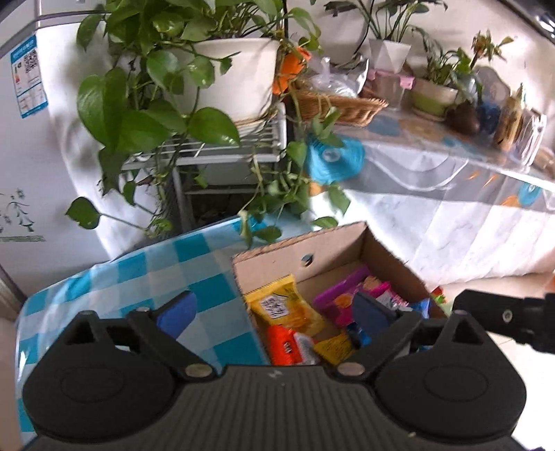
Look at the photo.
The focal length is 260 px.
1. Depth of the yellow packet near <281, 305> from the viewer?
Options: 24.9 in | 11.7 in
11.7 in
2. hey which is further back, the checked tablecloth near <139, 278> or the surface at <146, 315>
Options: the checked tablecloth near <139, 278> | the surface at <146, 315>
the checked tablecloth near <139, 278>
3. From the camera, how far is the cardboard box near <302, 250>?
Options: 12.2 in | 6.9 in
12.2 in
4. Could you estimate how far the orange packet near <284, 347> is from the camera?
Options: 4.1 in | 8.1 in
8.1 in
